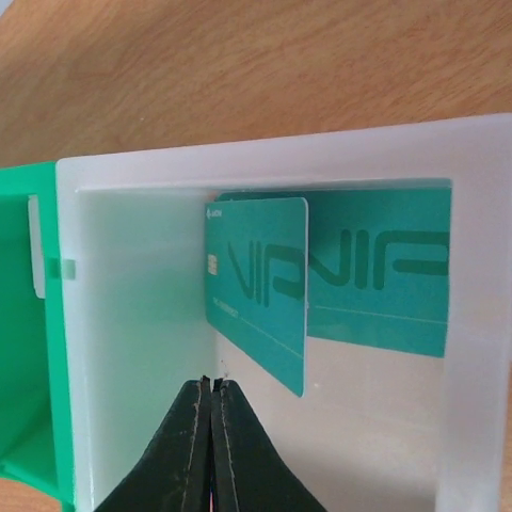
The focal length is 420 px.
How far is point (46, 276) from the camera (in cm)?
14.1
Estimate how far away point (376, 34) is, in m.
0.149
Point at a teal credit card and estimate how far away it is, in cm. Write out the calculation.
Pixel: (257, 239)
Opposite edges: (256, 200), (256, 361)
Size in pixels = 361 - 200 = 161 px
True size ~ 5.4 cm
Depth = focal length * true size / size in pixels = 420 * 5.4 / 161 = 14.1 cm
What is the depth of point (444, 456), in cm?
8.4
